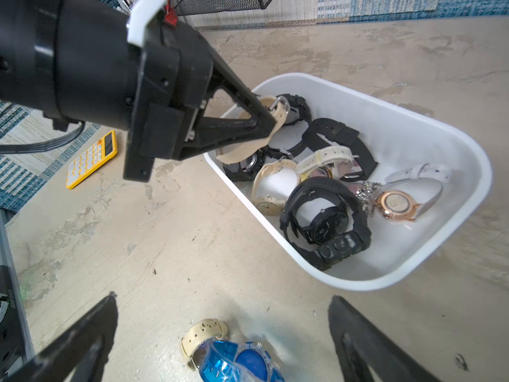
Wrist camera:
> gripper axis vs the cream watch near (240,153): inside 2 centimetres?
no
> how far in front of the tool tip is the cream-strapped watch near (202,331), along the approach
Something like 5.2 centimetres.
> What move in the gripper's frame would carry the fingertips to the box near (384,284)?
Using the gripper's own axes, the move from the fingertips to the box near (384,284) is 10.5 centimetres to the right, 2.8 centimetres down and 3.9 centimetres forward.
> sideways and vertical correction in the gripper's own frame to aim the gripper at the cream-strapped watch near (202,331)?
To line the gripper up with the cream-strapped watch near (202,331) in its own frame, it should move 1.9 centimetres to the left and 9.8 centimetres down.
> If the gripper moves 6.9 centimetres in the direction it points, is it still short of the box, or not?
no
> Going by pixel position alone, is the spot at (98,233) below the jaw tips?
No.
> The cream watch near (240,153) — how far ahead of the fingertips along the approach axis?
About 12.0 centimetres, forward only.
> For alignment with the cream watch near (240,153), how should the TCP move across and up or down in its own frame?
The in-plane displacement from the gripper axis to the cream watch near (240,153) amounts to 1.4 centimetres to the right and 3.0 centimetres up.
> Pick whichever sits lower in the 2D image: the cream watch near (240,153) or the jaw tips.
The jaw tips are lower in the 2D image.
